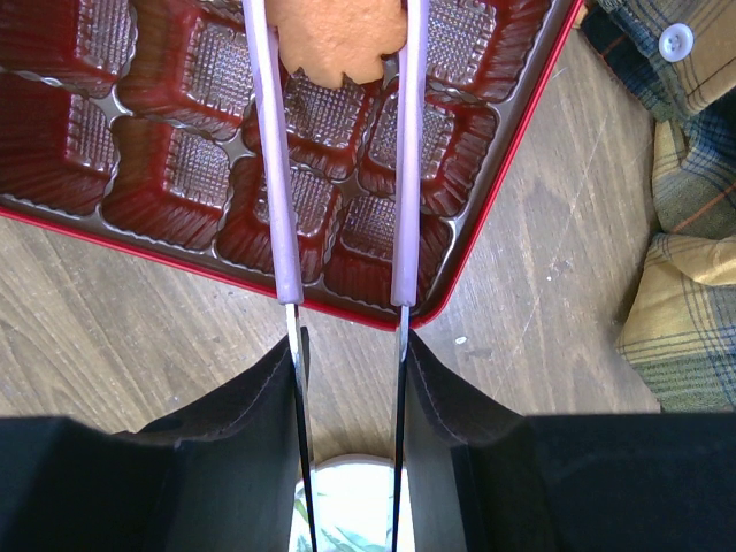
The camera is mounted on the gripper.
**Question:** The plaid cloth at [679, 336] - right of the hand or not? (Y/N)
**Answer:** Y

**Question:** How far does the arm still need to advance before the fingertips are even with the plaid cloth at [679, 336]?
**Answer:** around 0.031 m

